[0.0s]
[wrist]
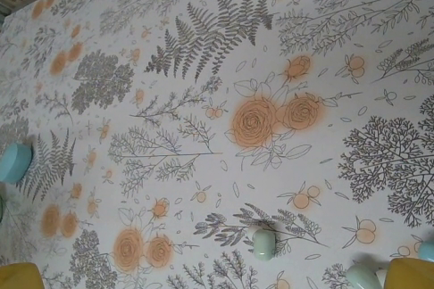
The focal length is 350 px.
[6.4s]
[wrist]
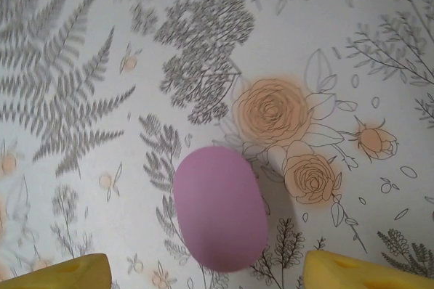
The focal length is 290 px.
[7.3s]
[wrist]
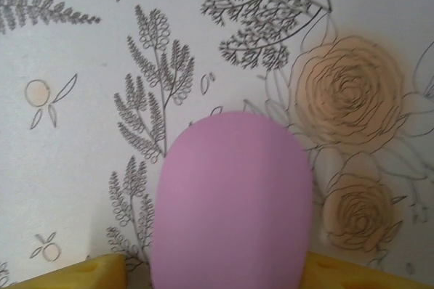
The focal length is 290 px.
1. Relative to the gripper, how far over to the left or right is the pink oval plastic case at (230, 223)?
Right: 0.5 centimetres.
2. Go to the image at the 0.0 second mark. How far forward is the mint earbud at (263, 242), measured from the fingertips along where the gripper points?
Around 12.4 centimetres.
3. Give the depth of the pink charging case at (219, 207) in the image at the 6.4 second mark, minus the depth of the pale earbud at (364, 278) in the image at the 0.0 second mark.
-7.6 centimetres.
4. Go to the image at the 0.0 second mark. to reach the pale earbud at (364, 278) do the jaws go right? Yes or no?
Yes.
